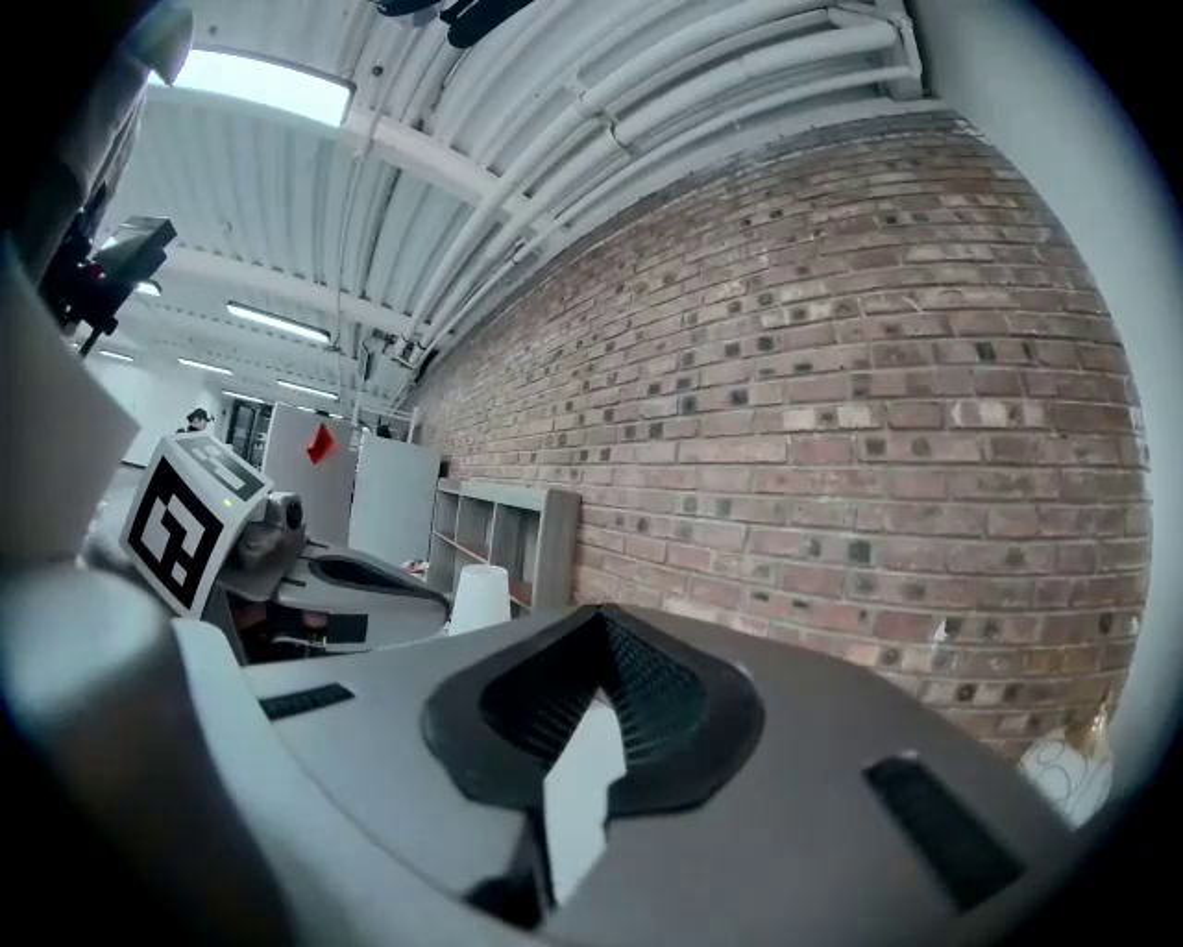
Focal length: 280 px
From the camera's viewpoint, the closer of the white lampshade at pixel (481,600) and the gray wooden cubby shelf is the white lampshade.
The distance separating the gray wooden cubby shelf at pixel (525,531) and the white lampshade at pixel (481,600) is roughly 36.0 centimeters.
